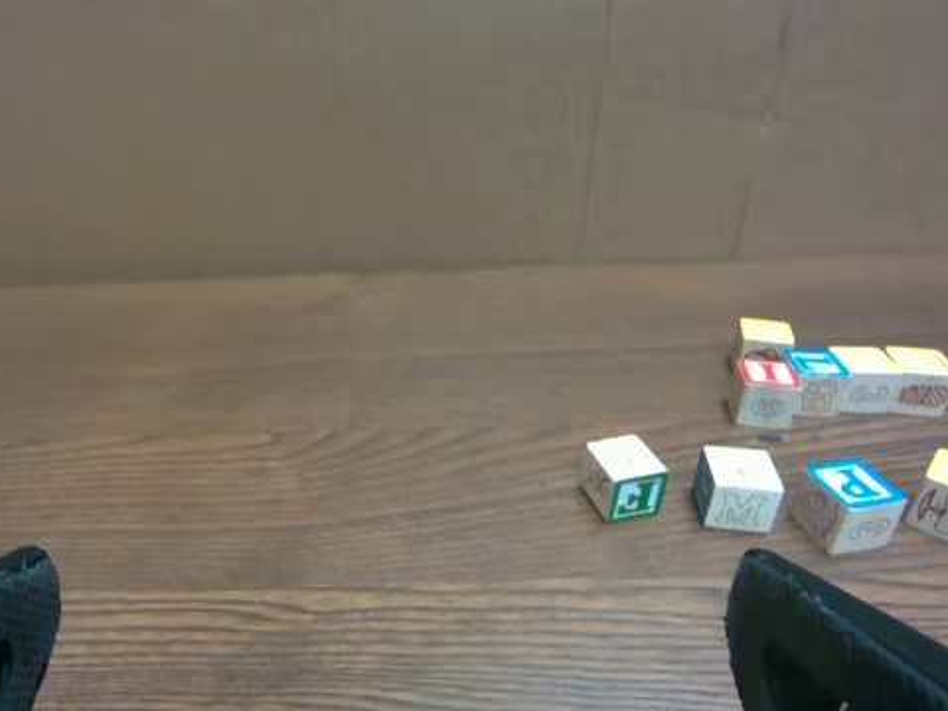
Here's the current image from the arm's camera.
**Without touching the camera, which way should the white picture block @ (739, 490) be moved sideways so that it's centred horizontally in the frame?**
left

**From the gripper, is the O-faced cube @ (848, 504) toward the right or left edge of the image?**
right

